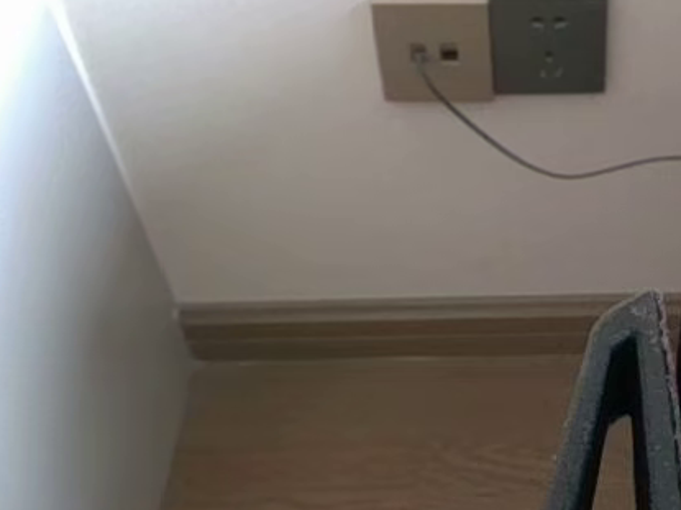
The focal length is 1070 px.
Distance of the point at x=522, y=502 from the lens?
35.8 inches or so.
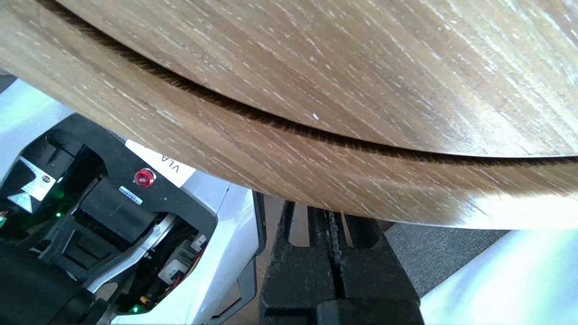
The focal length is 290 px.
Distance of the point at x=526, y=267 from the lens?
14.4 inches or so.
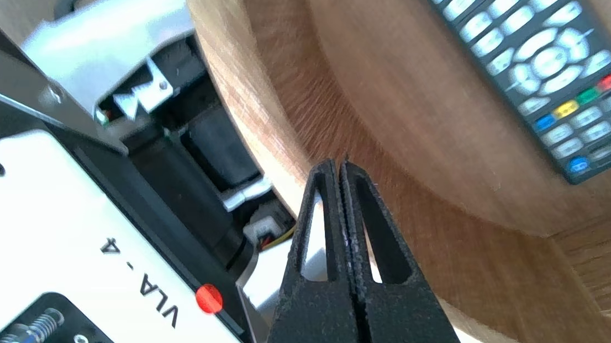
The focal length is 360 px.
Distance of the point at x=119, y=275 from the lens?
7.5 inches or so.
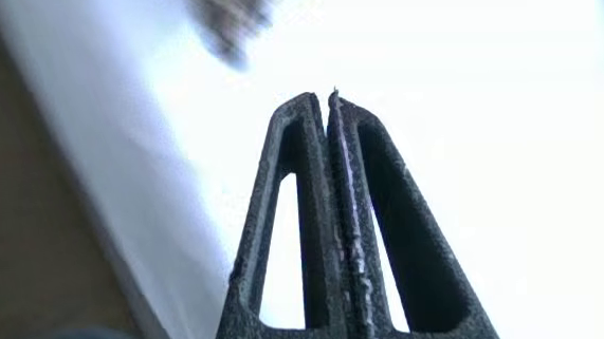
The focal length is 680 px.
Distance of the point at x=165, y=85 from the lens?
14.2 inches or so.
